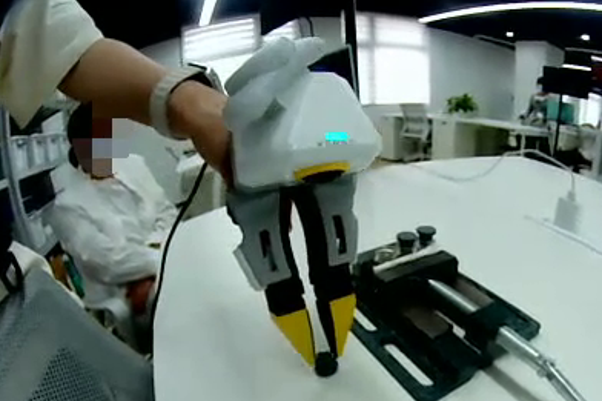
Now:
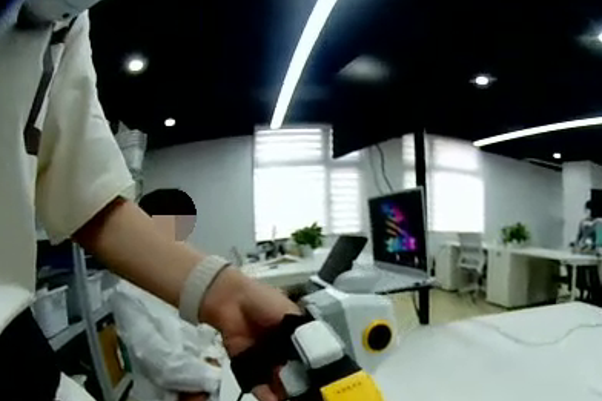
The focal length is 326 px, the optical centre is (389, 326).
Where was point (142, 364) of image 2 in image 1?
[88, 267]
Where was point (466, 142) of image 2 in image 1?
[411, 18]
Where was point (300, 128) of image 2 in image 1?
[230, 21]
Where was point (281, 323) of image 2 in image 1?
moved
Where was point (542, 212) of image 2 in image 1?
[492, 87]
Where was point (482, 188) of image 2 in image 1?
[428, 62]
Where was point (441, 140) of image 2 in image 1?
[383, 17]
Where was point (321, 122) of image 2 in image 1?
[252, 11]
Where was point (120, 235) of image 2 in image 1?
moved
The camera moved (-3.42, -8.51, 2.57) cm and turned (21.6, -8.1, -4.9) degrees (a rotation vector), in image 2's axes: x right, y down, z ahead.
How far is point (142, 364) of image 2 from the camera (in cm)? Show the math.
Same point in image 1: (88, 267)
Lens distortion: too large to triangulate
Depth by eye ≈ 72.2 cm
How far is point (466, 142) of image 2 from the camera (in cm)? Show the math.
Same point in image 1: (411, 18)
Lens distortion: too large to triangulate
Depth by eye ≈ 460.7 cm
